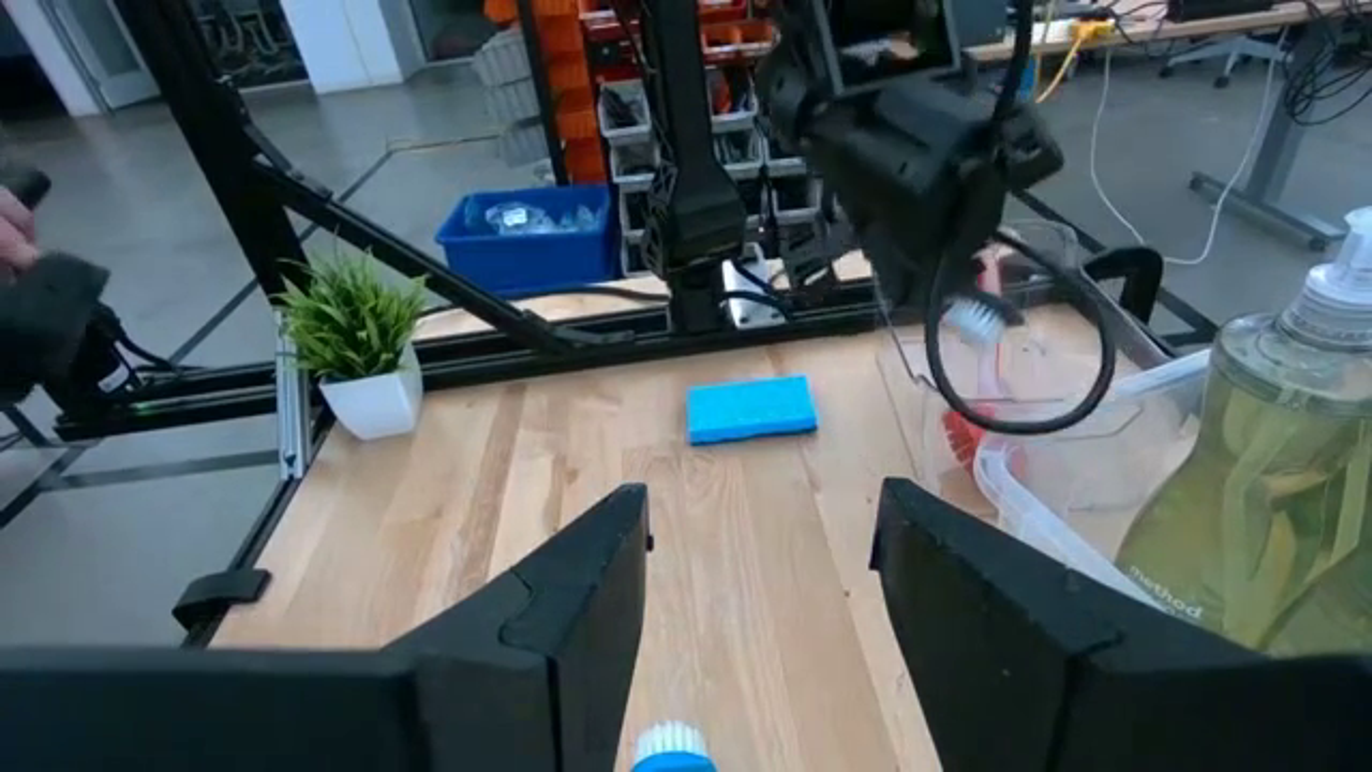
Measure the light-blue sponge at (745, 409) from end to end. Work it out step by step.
Physical size ≈ 10.3 cm
Endpoints: (688, 416), (812, 401)
Size in pixels = √((812 − 688)² + (416 − 401)²) = 125 px
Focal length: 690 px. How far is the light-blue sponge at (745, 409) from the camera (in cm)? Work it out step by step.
Distance = focal length × physical size ÷ size in pixels = 690 × 10.3 ÷ 125 = 56.9 cm
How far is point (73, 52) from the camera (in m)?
4.795
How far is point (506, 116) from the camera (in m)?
2.698
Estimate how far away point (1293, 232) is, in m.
2.445
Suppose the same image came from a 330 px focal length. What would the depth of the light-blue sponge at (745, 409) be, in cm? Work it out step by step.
Distance = focal length × physical size ÷ size in pixels = 330 × 10.3 ÷ 125 = 27.2 cm
